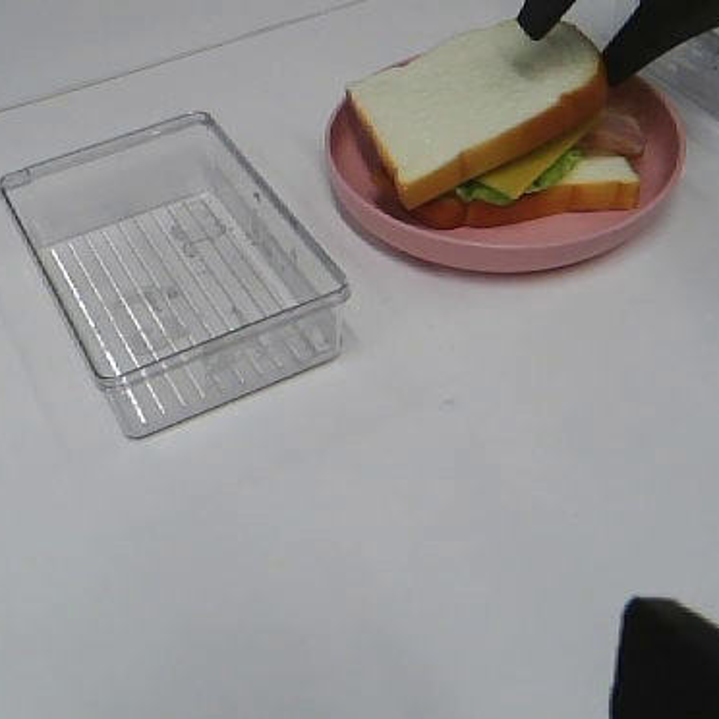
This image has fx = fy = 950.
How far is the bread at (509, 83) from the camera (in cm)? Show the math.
Physical span ≈ 13.8 cm
Endpoints: (377, 149), (592, 43)
Span in the image = √((592 − 377)² + (149 − 43)²) = 240 px
Depth = focal length × physical span / span in the image = 950 × 13.8 / 240 = 54.6 cm
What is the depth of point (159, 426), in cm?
47.5
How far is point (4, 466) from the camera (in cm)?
46.8
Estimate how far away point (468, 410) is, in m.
0.47
